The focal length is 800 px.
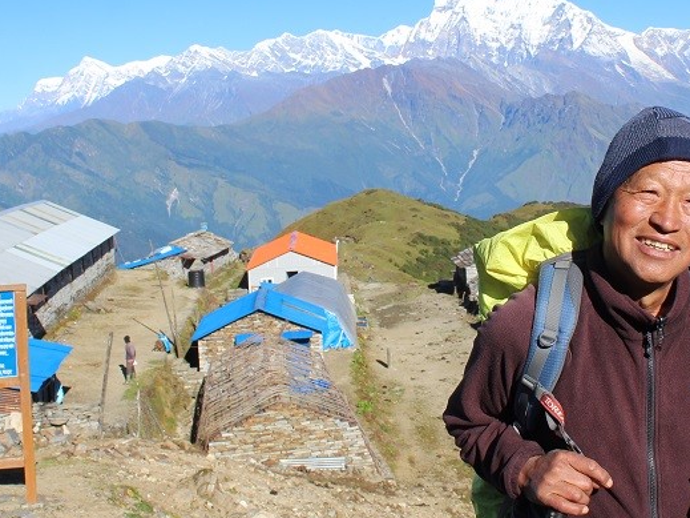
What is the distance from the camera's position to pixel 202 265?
5161 centimetres

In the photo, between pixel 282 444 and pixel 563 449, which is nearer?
pixel 563 449

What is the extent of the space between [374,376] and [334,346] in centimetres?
218

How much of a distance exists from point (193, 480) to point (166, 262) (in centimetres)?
3889

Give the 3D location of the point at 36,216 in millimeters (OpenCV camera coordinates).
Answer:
(-17075, -2410, 46851)

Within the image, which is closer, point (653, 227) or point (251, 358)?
point (653, 227)

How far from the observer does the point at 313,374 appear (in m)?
19.7

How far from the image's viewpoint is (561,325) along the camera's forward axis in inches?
104

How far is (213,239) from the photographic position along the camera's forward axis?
181ft

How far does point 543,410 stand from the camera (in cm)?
274

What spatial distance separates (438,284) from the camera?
48709mm

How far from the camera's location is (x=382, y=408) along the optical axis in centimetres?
2421

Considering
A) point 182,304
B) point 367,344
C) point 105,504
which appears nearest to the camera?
point 105,504

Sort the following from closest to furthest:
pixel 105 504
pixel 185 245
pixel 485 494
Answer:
1. pixel 485 494
2. pixel 105 504
3. pixel 185 245

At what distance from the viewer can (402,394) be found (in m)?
25.9

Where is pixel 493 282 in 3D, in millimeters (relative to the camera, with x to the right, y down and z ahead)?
(596, 97, 3167)

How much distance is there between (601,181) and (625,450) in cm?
94

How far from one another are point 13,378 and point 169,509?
279 cm

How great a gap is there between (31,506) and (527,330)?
974cm

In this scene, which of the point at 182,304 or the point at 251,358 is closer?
the point at 251,358

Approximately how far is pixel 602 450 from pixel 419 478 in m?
16.6

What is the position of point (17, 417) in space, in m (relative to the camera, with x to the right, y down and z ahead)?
(-6.54, 3.18, 17.16)

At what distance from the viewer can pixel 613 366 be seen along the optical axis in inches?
107
